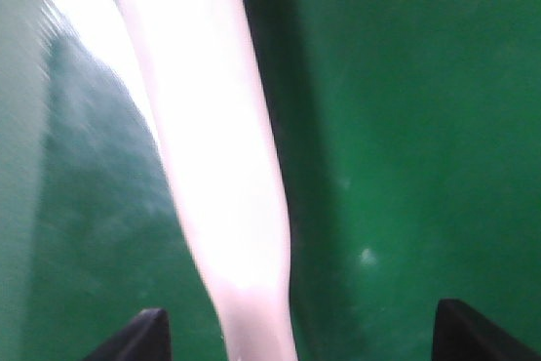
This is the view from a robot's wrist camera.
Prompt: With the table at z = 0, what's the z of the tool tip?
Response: Approx. 0.111 m

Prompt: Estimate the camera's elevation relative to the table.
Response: Approx. 0.226 m

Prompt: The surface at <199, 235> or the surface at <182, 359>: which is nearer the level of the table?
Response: The surface at <182, 359>

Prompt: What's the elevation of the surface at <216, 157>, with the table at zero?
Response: Approx. 0.048 m

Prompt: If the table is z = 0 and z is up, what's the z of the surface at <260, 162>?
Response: Approx. 0.032 m

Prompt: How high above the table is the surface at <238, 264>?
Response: Approx. 0.045 m

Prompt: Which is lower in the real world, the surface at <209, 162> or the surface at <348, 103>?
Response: The surface at <348, 103>

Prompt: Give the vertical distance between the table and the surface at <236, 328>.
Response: Approx. 0.039 m

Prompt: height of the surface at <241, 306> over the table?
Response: Approx. 0.041 m

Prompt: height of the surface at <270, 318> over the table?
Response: Approx. 0.035 m

